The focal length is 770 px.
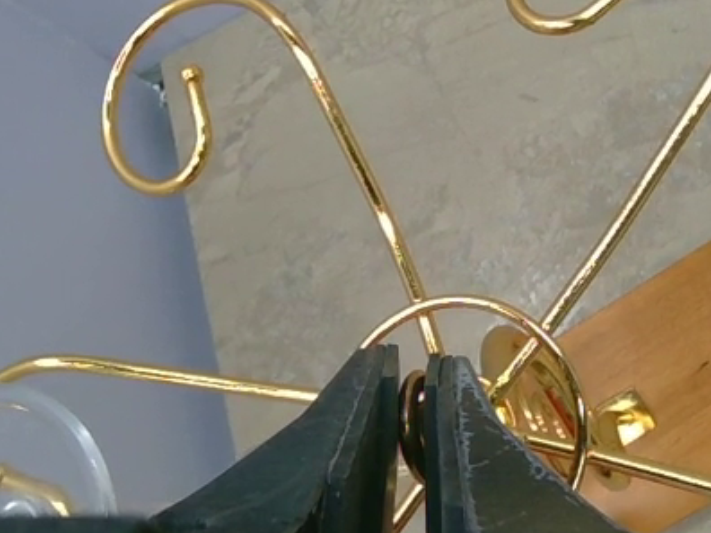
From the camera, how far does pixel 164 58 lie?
67.2 cm

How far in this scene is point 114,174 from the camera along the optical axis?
0.610 meters

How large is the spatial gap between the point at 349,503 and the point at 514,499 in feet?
0.054

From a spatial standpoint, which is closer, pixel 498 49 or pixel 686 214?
pixel 686 214

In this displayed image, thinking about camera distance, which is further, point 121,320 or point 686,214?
point 121,320

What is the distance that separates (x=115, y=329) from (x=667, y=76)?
0.403m

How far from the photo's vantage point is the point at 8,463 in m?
0.450

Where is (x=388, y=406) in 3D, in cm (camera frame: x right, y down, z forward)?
(0.5, 2.0, 11.3)

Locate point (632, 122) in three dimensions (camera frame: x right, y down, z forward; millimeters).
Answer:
(178, -92, 473)

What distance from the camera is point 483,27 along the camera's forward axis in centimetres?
53.7

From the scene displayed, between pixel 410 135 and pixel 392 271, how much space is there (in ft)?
0.325

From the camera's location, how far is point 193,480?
0.549 meters

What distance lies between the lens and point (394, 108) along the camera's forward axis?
557 millimetres

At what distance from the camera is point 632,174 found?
46.7 centimetres

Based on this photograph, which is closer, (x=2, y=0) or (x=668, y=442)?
(x=668, y=442)

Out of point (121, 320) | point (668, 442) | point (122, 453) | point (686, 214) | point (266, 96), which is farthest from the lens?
point (266, 96)

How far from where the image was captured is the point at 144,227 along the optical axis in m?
0.617

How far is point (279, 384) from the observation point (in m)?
0.542

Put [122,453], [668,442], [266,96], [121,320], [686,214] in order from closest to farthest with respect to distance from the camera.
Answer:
[668,442], [686,214], [122,453], [121,320], [266,96]

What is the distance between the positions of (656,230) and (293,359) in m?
0.260

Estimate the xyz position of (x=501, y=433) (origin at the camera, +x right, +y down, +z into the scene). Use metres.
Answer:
(0.019, 0.021, 0.097)

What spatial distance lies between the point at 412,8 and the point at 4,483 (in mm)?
403

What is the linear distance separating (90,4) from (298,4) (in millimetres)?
157
